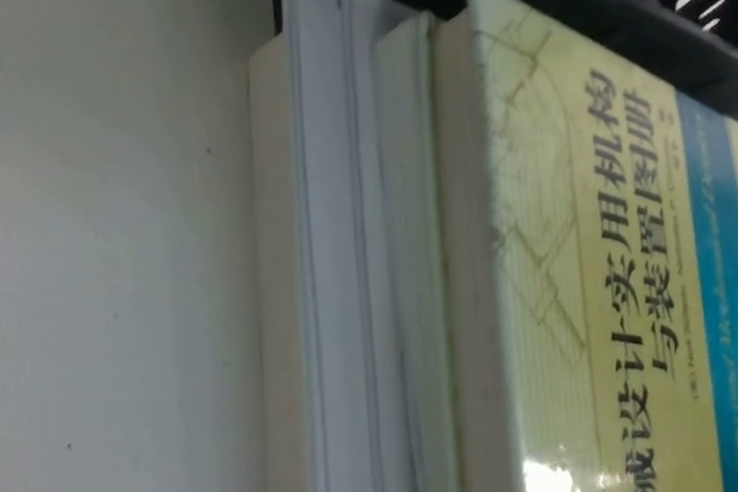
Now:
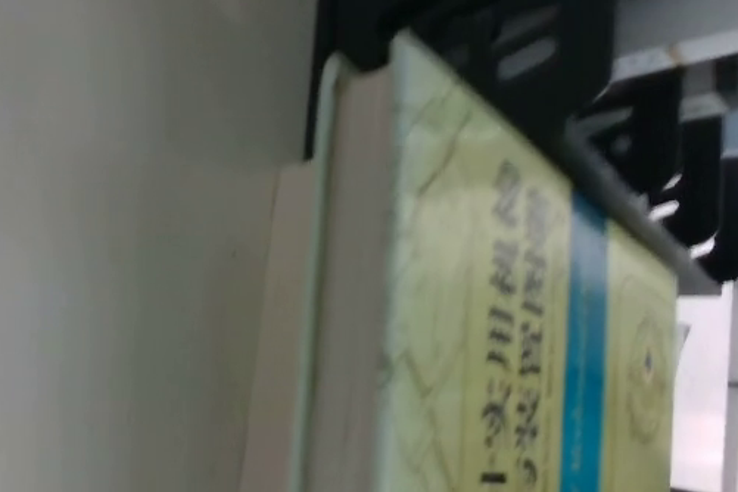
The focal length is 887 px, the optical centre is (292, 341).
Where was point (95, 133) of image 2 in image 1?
[23, 55]
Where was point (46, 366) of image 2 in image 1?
[7, 279]
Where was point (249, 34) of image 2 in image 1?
out of view
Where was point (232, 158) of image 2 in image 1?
[187, 61]
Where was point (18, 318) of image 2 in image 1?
out of view
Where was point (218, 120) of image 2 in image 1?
[164, 26]
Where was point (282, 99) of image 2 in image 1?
out of view
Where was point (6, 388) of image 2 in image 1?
out of view
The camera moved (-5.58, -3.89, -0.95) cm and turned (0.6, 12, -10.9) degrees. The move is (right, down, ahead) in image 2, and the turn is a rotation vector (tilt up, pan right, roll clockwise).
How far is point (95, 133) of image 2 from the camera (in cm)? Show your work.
Same point in image 1: (23, 55)
Lens distortion: small
Corrected for the turn = (23, 55) rotated by (-0.6, -12, 10.9) degrees = (-128, -26)
Disparity in x = -128 - 95 = -223 px
Pixels from centre = -128 - 292 = -420 px
Depth = (focal length * move right - pixels from centre * move ahead) / disparity = (887 * (-5.58) - (-420) * (-0.95)) / (-223) = (-4949.46 - 399) / (-223) = -5348.46 / (-223) = 24.0 cm
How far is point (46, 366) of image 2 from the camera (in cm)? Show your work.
Same point in image 1: (7, 279)
Lens distortion: small
Corrected for the turn = (7, 279) rotated by (-0.6, -12, 10.9) degrees = (-196, 206)
Disparity in x = -196 - 46 = -242 px
Pixels from centre = -196 - 292 = -488 px
Depth = (focal length * move right - pixels from centre * move ahead) / disparity = (887 * (-5.58) - (-488) * (-0.95)) / (-242) = (-4949.46 - 463.6) / (-242) = -5413.06 / (-242) = 22.4 cm
